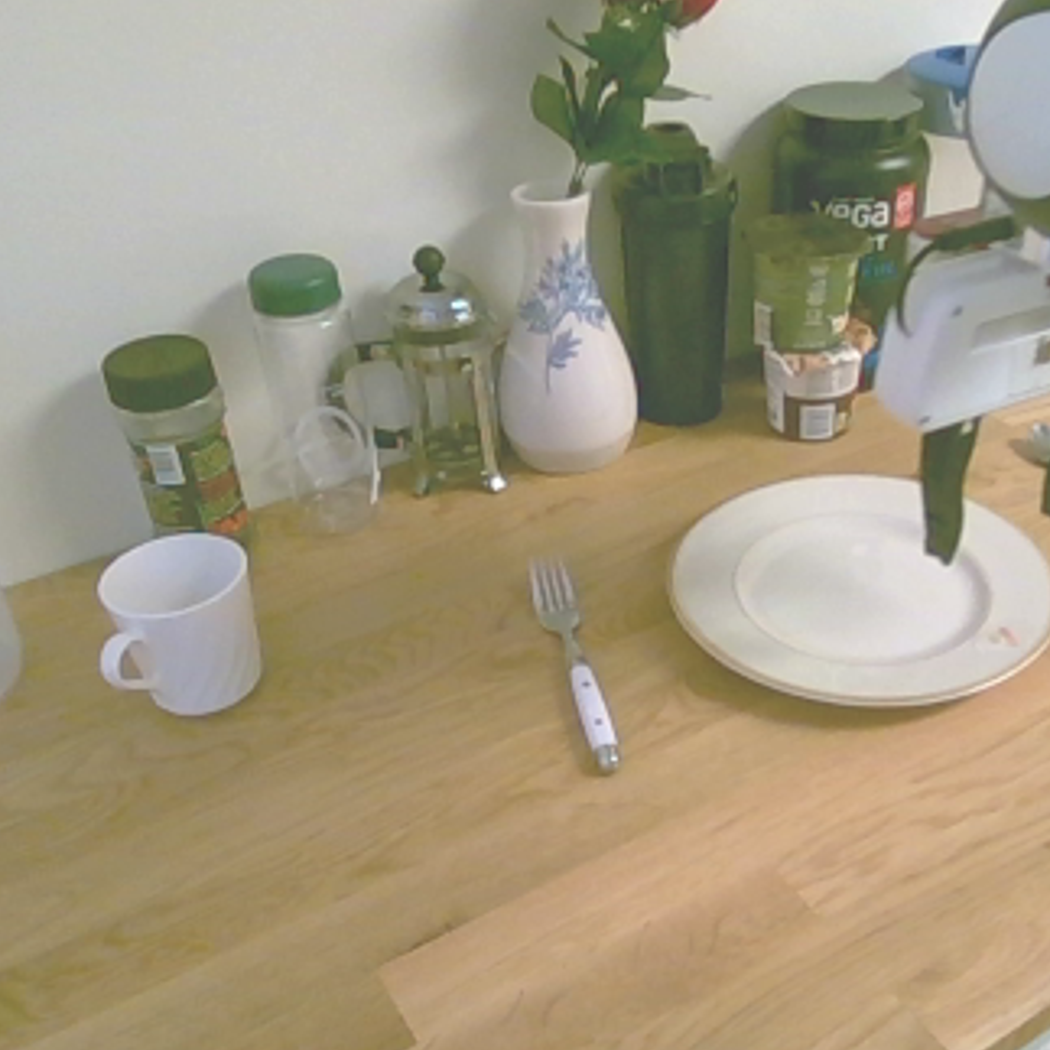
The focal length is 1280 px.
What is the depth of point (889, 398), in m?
0.639
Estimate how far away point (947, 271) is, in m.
0.611
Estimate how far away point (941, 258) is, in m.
0.605
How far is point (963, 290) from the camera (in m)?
0.604
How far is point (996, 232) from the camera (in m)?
0.614
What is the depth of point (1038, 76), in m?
0.461
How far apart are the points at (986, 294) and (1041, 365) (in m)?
0.068
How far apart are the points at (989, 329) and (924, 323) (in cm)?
4.3
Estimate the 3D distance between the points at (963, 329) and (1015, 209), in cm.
12.2
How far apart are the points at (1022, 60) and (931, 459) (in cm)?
25.7
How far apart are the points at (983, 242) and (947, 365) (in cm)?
6.0
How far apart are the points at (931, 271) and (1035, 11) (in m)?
0.155
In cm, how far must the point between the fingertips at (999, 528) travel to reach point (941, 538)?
5.0
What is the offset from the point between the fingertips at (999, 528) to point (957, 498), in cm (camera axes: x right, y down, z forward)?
-3.6, -1.3, -5.3
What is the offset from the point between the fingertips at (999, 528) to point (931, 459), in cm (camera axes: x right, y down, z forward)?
-5.1, -3.4, -5.5
